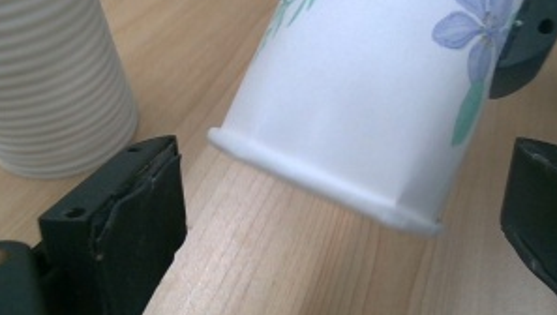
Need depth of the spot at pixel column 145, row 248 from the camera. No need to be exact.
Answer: 8 centimetres
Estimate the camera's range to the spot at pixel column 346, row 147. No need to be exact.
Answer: 8 centimetres
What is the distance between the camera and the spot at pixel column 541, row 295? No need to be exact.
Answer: 17 centimetres
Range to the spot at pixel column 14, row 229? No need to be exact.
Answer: 19 centimetres
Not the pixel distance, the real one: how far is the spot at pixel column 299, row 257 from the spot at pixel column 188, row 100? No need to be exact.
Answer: 12 centimetres
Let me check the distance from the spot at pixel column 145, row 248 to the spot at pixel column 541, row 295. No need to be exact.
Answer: 18 centimetres
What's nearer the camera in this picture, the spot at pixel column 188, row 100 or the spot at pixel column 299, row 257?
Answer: the spot at pixel column 299, row 257
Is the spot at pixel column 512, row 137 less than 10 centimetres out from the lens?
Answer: no
